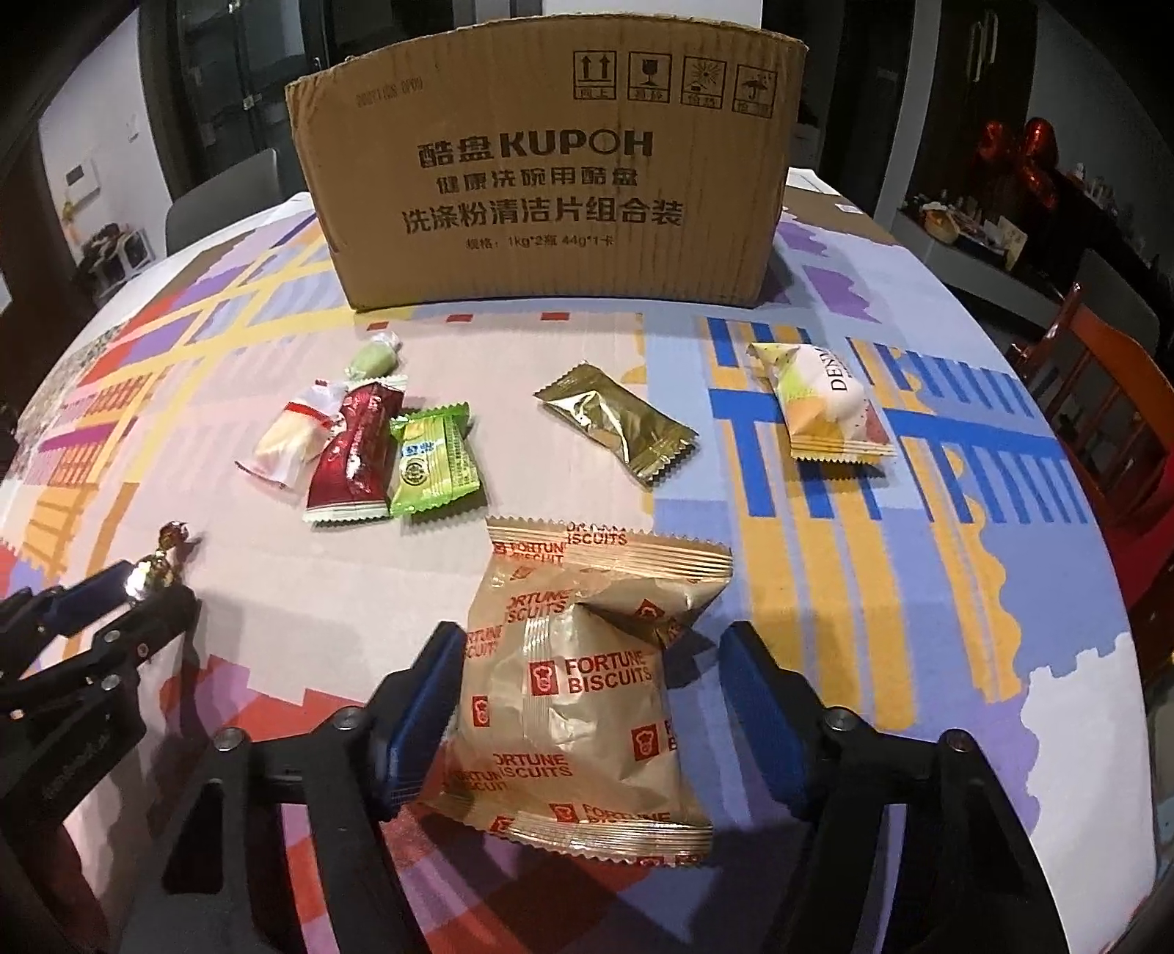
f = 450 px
[request] Determine whether the gold packet at x=646, y=439 is narrower than 1.3 inches. Return a boolean.
[reply] True
[request] How far is the gold packet at x=646, y=439 away from the cardboard box at x=544, y=153? (Unit: inches) Roughly is fine. Don't use digits.
[reply] Five inches
